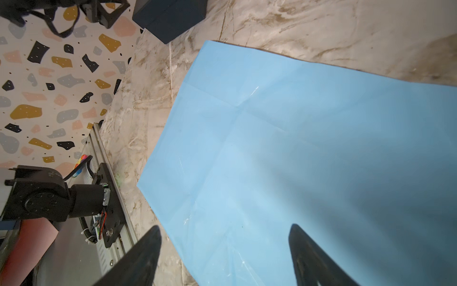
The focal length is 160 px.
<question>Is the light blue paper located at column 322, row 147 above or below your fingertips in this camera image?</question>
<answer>above</answer>
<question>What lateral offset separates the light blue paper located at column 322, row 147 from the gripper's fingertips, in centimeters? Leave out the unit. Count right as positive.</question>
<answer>9.3</answer>
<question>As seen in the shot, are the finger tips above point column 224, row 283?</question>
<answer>yes</answer>
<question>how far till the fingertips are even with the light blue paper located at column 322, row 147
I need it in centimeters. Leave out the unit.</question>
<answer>6.8</answer>
